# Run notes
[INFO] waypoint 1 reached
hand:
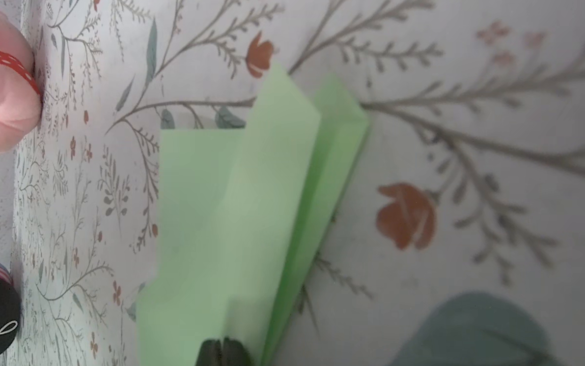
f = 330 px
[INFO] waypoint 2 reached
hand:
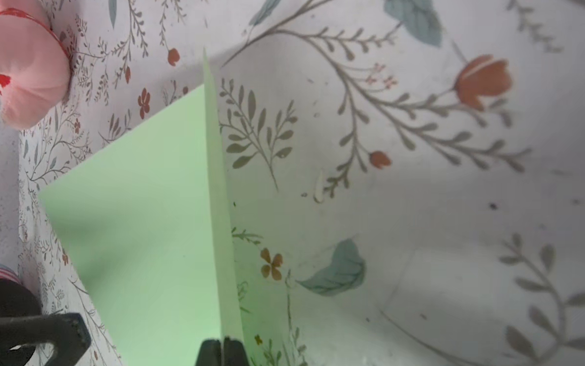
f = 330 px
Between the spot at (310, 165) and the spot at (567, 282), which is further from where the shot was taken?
That would be the spot at (310, 165).
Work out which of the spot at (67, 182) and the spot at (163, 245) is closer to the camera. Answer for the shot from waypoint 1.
The spot at (163, 245) is closer to the camera.
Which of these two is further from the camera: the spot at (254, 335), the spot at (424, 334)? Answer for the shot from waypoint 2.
Probably the spot at (254, 335).
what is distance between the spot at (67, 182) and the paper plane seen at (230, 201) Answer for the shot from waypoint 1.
Just about 0.22 m.
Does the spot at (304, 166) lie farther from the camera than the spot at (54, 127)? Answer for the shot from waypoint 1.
no
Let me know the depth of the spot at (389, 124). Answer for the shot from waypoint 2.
I'd estimate 0.11 m.
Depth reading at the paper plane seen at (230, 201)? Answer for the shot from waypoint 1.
I'd estimate 0.10 m.
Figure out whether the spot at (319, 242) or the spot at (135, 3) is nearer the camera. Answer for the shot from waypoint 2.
The spot at (319, 242) is closest.
